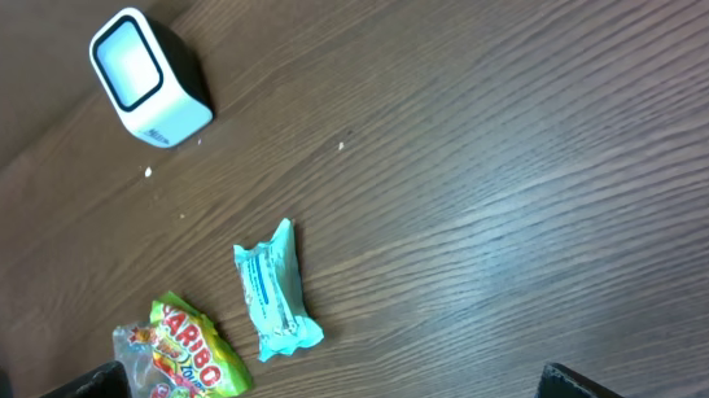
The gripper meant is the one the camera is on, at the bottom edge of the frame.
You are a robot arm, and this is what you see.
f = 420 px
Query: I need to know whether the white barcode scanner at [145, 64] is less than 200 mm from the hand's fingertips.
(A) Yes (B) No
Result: B
